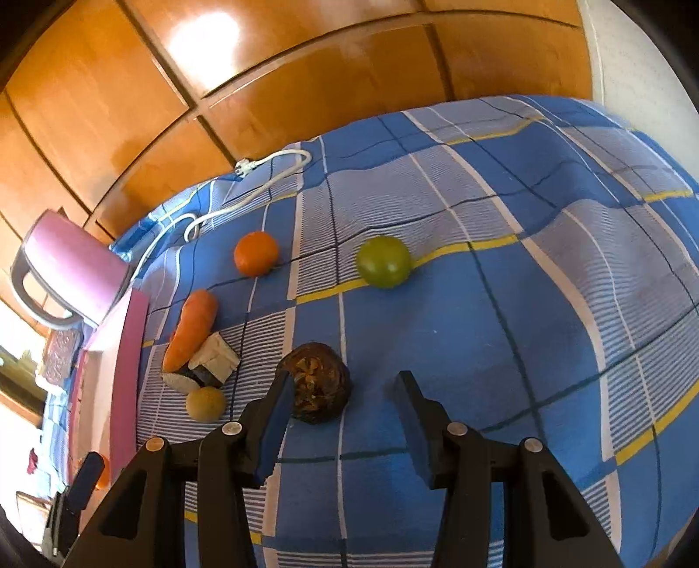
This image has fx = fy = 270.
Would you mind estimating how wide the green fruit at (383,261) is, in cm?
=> 3 cm
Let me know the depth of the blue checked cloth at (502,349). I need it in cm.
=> 11 cm
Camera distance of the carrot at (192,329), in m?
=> 0.16 m
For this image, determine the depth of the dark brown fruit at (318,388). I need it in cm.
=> 12 cm
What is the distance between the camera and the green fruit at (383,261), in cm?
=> 15 cm
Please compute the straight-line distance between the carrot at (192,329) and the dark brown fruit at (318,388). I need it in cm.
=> 10 cm
